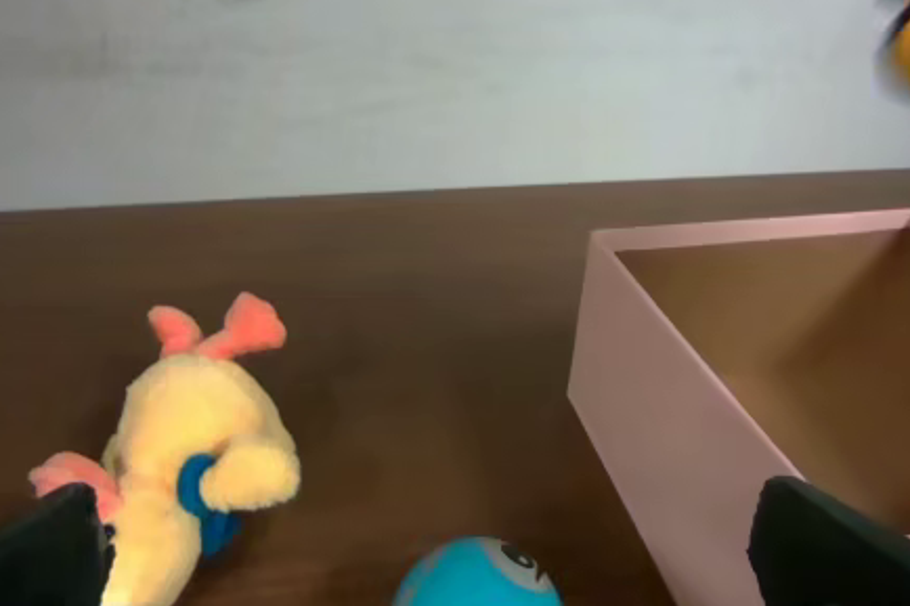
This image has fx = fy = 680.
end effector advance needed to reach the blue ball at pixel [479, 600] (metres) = 0.072
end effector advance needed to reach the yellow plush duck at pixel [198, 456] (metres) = 0.138
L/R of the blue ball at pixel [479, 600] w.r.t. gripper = right
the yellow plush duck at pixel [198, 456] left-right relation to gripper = left
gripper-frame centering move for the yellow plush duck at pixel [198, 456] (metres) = left: 0.094, then down: 0.109
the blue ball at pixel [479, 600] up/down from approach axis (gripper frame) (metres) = down: 0.108
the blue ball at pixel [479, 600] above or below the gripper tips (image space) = below
